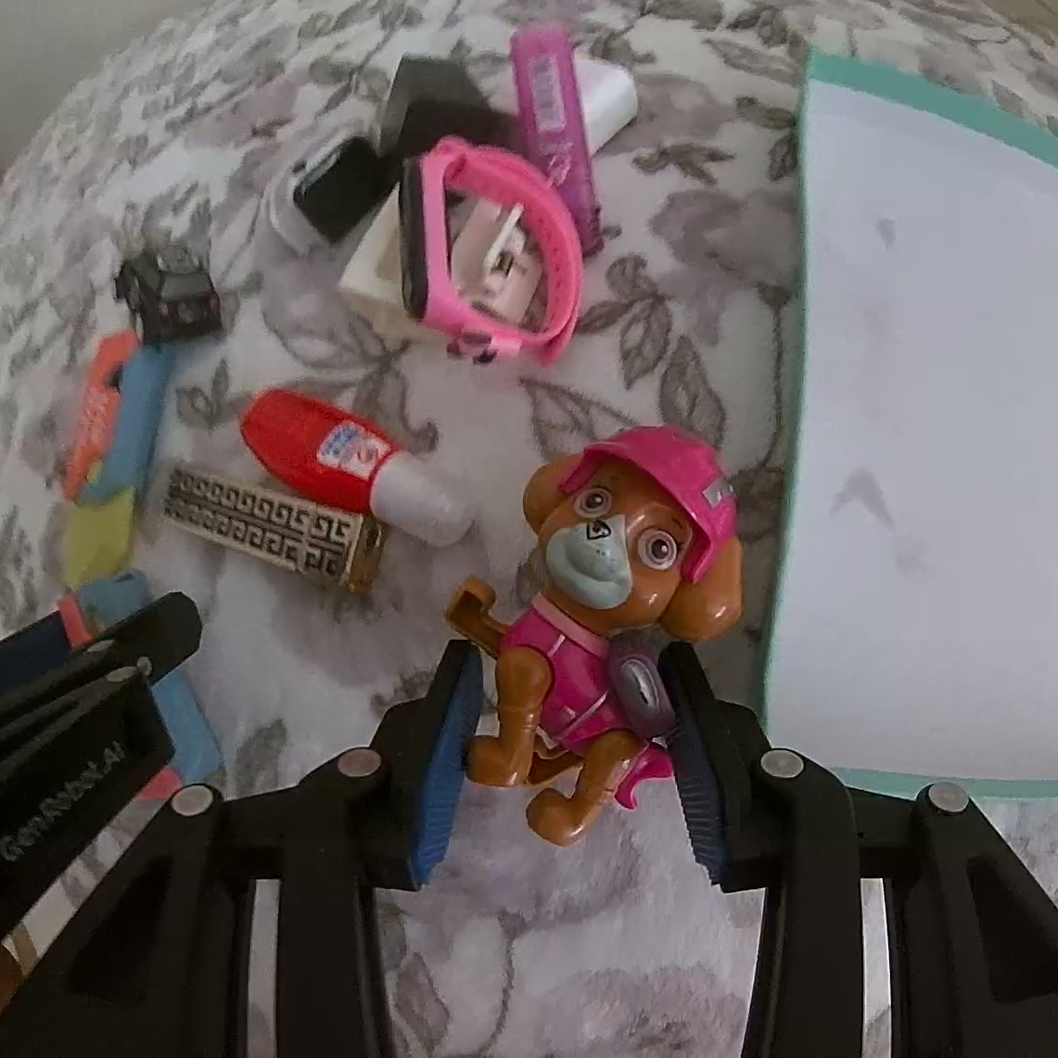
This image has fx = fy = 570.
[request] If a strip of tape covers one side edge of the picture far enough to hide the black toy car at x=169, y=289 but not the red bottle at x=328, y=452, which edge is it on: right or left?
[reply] left
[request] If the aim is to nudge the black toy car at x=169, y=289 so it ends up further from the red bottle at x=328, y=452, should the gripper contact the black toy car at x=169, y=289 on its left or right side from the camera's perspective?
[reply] right
